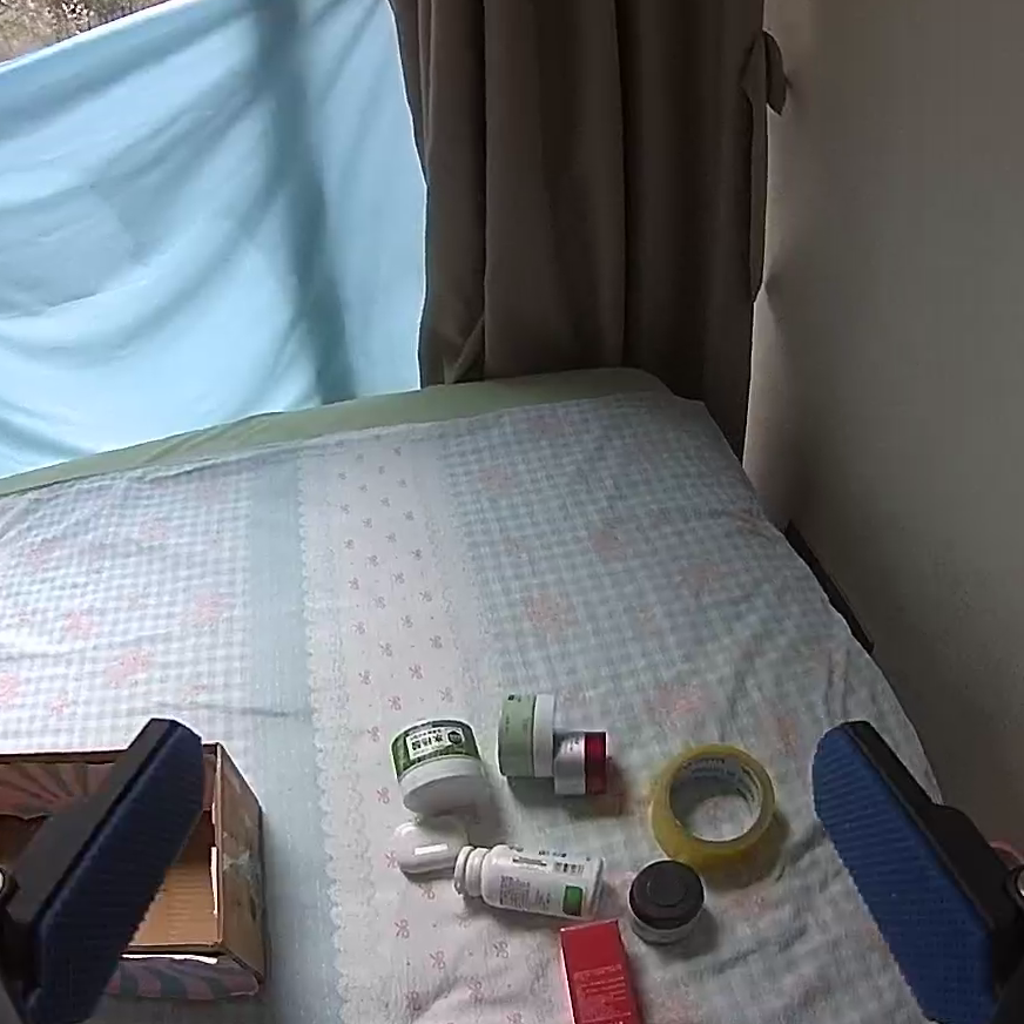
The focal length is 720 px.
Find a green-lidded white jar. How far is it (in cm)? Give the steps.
Location: (437, 762)
Endpoints: (396, 776), (479, 758)
Apparent size = sqrt((479 - 396)^2 + (776 - 758)^2) = 85 px
Actual size ≈ 6.6 cm
Distance from the camera = focal length * actual size / apparent size = 720 * 6.6 / 85 = 55.9 cm
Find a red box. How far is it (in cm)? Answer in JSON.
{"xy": [605, 1009], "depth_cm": 39.3}
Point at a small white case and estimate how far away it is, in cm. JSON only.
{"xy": [429, 853], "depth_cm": 51.6}
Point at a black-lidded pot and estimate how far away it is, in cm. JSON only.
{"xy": [666, 900], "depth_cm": 44.5}
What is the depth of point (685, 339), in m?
1.054
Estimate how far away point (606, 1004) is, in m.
0.396
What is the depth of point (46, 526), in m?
0.837
